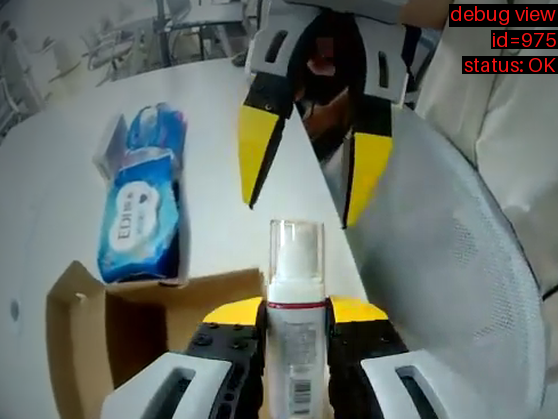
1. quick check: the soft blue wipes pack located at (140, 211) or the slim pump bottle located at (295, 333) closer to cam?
the slim pump bottle
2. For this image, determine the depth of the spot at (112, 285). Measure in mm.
176 millimetres
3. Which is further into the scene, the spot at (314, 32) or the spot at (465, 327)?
the spot at (465, 327)
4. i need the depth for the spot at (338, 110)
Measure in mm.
771 millimetres
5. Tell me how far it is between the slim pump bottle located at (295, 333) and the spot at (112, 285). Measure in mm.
179 millimetres
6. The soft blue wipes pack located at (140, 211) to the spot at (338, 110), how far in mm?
717 millimetres
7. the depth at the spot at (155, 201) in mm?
292 millimetres
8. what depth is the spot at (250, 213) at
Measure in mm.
329 millimetres
